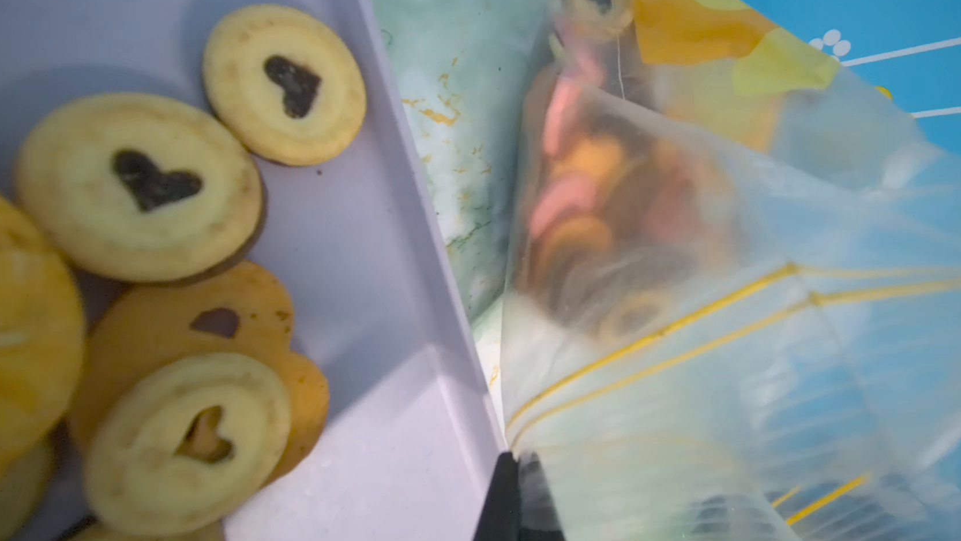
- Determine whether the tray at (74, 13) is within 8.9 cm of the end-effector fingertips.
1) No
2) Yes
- 1
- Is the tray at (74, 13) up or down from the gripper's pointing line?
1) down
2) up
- 2
